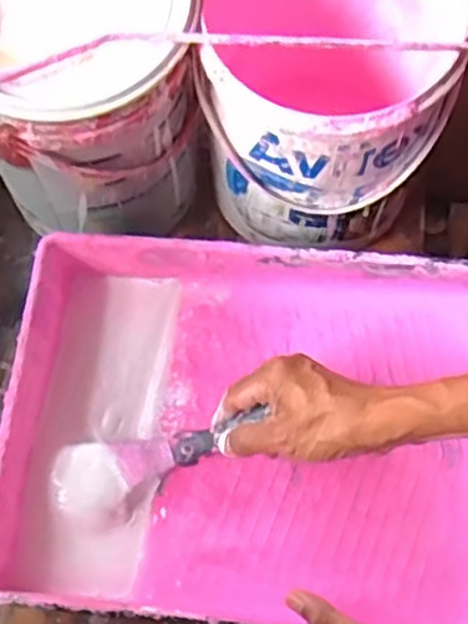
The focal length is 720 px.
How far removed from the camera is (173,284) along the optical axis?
0.601 m

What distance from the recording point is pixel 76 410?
56.6cm

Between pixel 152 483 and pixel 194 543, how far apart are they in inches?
2.18

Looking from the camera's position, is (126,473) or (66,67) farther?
(126,473)

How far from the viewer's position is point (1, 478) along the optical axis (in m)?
0.501

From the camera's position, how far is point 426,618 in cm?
45.9

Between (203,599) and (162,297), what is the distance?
0.244m

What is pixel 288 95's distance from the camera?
2.203 feet

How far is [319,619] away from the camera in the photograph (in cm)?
43.0

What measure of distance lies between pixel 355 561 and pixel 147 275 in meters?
0.283

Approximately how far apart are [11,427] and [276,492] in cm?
20.0

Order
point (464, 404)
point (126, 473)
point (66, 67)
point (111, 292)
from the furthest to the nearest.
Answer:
point (111, 292) → point (126, 473) → point (66, 67) → point (464, 404)

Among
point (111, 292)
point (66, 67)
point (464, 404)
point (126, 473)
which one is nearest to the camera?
point (464, 404)

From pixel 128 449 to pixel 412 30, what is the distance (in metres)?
0.387

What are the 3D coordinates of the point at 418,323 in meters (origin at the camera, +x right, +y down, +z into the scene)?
(0.142, 0.010, 0.557)

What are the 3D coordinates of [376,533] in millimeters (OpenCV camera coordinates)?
(101, 158, 495)

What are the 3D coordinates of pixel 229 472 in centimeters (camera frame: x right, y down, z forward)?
(-0.3, 12.1, 52.7)

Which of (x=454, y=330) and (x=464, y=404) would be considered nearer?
(x=464, y=404)

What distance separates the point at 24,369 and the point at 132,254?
0.405 feet

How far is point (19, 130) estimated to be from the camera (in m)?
0.484

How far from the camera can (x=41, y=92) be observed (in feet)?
1.540

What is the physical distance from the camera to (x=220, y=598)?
0.487 metres

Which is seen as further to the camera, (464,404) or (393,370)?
(393,370)
